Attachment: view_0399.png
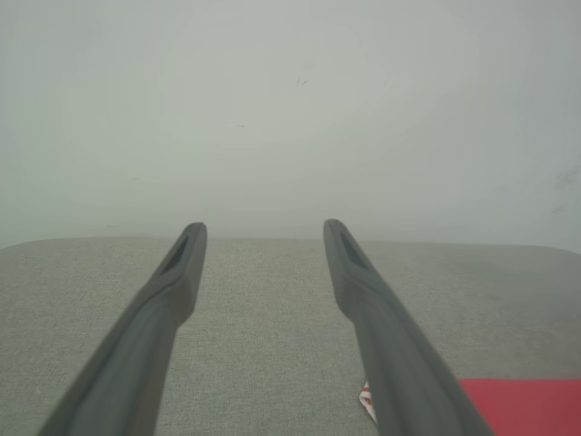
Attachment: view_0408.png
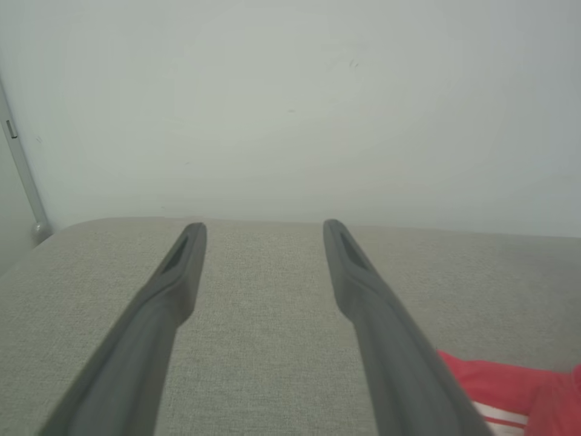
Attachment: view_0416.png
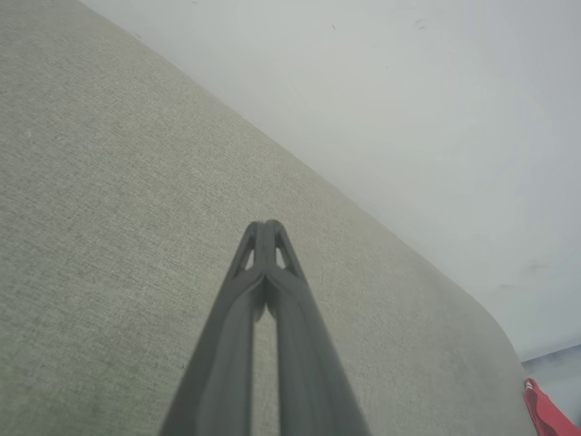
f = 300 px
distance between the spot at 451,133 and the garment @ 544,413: 0.505 metres
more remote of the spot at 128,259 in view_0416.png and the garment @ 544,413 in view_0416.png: The garment @ 544,413 in view_0416.png
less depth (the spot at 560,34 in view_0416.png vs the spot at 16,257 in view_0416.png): The spot at 16,257 in view_0416.png
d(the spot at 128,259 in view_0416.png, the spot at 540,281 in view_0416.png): 1.056 metres
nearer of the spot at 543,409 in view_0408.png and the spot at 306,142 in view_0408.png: The spot at 543,409 in view_0408.png
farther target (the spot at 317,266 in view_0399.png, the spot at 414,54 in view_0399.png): The spot at 414,54 in view_0399.png
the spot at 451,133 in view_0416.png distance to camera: 0.595 metres
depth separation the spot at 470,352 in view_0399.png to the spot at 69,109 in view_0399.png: 0.186 metres
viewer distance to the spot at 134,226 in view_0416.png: 0.203 metres
